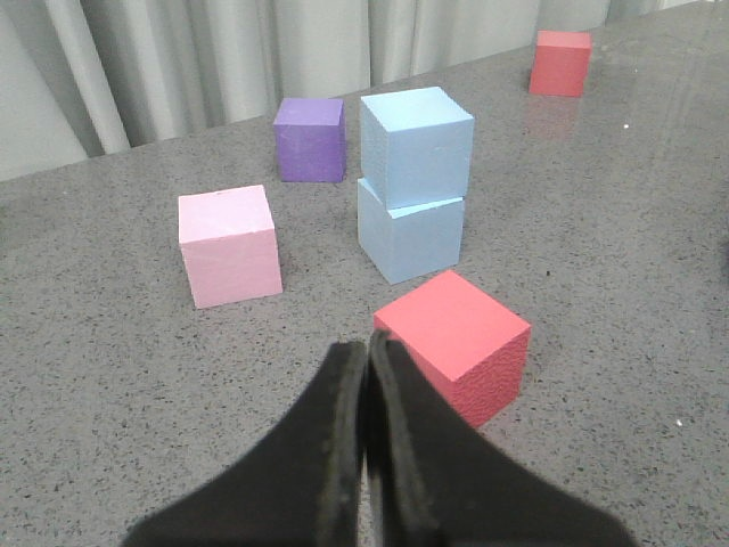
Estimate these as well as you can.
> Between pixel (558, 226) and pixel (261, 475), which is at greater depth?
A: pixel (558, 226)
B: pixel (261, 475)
A
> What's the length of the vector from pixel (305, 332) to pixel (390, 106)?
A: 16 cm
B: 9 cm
A
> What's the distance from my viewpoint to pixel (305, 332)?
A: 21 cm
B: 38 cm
B
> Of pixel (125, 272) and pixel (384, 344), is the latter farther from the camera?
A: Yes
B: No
B
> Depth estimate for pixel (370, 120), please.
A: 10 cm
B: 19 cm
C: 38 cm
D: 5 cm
C
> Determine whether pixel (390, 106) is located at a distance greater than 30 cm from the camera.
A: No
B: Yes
B
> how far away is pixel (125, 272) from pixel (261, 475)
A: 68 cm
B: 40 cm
B
